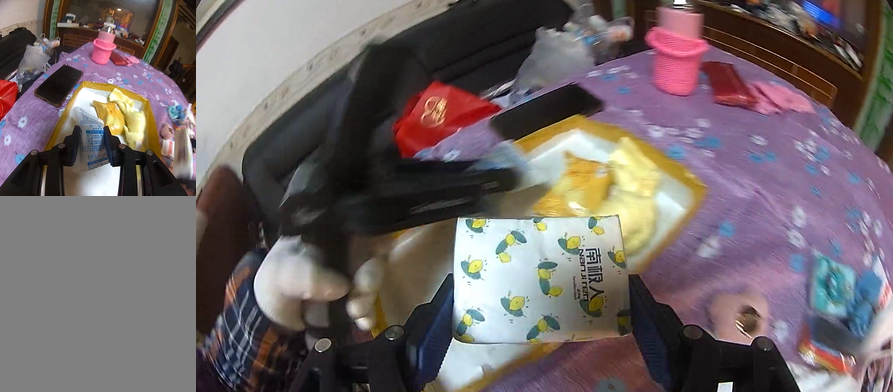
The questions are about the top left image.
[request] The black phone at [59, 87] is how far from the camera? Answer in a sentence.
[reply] It's 21.8cm away.
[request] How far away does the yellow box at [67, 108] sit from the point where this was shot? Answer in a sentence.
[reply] The yellow box at [67, 108] sits about 15.9cm away.
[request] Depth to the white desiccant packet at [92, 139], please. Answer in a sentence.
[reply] It's about 10.1cm away.
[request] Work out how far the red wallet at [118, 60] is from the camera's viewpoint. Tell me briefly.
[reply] 43.6cm, roughly.
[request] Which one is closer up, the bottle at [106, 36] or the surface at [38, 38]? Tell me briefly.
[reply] Closer: the bottle at [106, 36]
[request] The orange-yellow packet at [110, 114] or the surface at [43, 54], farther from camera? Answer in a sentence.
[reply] The farther one is the surface at [43, 54].
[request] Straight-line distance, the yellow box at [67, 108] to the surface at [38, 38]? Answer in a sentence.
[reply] That's roughly 118.5cm.
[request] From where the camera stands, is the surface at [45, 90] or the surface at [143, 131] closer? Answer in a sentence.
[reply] The closer one is the surface at [143, 131].
